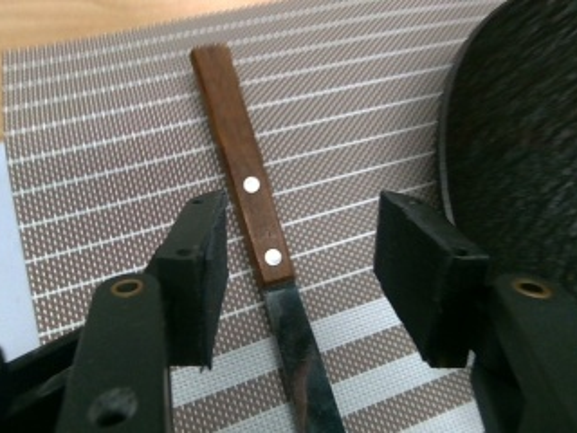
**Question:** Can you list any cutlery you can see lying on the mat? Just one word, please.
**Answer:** Knife

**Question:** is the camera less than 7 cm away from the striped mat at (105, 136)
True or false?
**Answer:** False

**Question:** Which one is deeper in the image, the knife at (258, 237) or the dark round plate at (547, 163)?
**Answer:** The dark round plate

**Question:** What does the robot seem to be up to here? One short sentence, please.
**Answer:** The gripper seems to be reaching for the knife's handle to pick it up.

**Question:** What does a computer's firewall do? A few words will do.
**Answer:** Filters network traffic

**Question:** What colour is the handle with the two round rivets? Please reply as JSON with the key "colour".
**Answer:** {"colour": "brown"}

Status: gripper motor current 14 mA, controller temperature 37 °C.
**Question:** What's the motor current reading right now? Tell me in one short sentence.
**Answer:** The gripper motor current is 14 mA.

